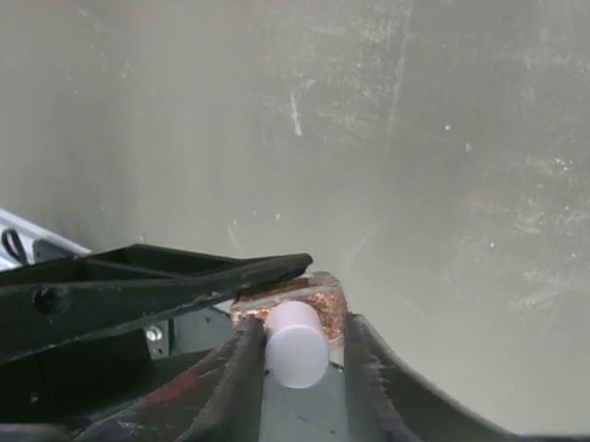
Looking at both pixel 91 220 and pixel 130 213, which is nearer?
pixel 130 213

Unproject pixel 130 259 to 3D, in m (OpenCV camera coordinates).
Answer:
(-0.063, 0.015, 0.213)

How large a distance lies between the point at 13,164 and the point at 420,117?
0.450m

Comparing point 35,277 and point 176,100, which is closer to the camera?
point 35,277

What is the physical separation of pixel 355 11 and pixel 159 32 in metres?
0.164

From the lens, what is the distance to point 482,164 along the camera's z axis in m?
0.306

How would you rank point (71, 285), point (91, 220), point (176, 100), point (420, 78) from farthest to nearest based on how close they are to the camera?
point (91, 220)
point (176, 100)
point (420, 78)
point (71, 285)

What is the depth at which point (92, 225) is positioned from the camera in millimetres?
532

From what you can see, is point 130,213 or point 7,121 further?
point 7,121

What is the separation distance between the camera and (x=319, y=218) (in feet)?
1.247

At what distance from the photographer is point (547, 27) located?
10.56 inches

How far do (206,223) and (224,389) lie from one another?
35.7cm

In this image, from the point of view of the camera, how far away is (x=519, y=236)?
0.304 m

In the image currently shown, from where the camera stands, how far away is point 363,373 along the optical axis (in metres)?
0.100

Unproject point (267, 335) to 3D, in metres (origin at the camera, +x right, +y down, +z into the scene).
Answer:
(-0.007, 0.028, 0.134)

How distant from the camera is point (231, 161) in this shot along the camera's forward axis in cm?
41.0

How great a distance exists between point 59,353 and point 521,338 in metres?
0.258

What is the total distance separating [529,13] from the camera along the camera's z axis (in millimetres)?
271

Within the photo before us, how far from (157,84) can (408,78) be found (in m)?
0.206

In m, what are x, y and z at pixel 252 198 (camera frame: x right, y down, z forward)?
(-0.031, -0.017, 0.408)

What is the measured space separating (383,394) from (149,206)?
0.415m

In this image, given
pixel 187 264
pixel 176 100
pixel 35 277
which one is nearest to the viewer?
pixel 35 277

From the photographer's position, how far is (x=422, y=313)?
0.354m
